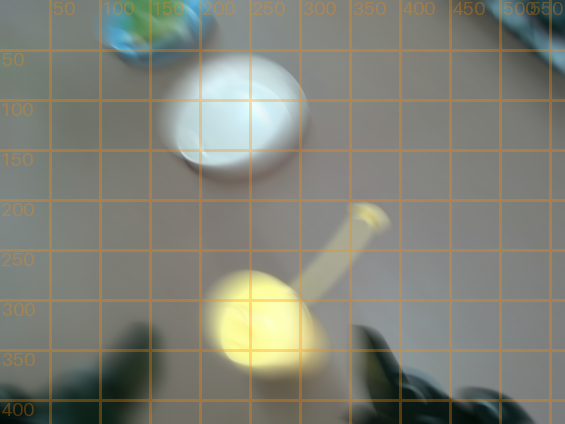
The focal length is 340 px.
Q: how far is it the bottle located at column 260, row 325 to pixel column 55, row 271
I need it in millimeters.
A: 395 mm.
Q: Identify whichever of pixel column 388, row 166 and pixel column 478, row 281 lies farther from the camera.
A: Pixel column 388, row 166.
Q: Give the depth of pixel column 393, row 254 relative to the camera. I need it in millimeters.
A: 389 mm.
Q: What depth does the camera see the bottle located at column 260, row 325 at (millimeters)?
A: 215 mm.
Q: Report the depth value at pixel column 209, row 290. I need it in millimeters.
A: 414 mm.
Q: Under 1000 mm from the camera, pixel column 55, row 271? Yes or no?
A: Yes.
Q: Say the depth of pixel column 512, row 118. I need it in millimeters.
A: 432 mm.
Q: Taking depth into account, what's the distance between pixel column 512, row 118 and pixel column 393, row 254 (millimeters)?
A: 241 mm.
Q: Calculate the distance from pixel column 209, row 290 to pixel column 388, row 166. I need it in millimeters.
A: 271 mm.
